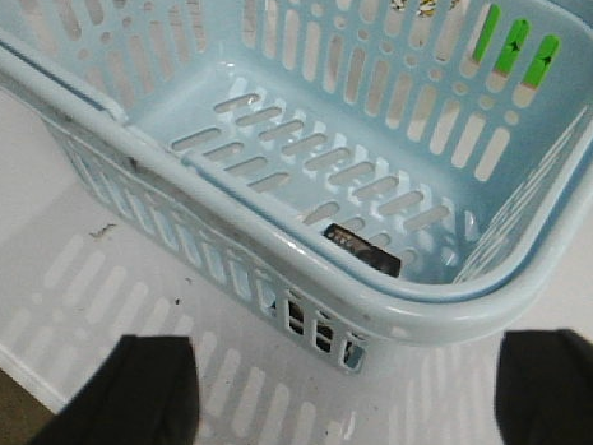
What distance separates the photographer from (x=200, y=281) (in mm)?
423

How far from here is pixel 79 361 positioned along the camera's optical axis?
1.293 ft

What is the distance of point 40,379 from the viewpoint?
38.8cm

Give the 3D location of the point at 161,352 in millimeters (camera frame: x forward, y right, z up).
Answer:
(107, -22, -22)

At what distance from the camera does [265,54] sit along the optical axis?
49.3 cm

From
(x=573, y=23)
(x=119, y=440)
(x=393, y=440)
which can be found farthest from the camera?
(x=393, y=440)

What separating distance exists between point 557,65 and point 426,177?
0.14 m

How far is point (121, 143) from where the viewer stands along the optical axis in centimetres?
24.9

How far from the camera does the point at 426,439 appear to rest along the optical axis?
1.240 ft

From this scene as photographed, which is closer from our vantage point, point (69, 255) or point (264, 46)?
point (69, 255)

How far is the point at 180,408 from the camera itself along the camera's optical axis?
0.10m

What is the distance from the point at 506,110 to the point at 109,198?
26.1 cm

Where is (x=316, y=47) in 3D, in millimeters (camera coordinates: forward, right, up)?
(473, 16, 132)

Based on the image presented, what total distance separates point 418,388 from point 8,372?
248 millimetres

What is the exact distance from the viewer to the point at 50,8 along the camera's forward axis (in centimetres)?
35.5

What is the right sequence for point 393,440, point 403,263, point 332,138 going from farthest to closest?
point 332,138
point 403,263
point 393,440

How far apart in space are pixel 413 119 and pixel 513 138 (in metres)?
0.08

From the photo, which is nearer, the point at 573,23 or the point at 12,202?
the point at 573,23

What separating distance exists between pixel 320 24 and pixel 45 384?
0.953 feet

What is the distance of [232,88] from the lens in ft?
1.65

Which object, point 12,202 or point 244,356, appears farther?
point 12,202

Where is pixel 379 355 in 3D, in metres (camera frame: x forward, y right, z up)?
(0.334, 0.044, -0.071)

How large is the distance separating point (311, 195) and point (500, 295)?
0.24 metres
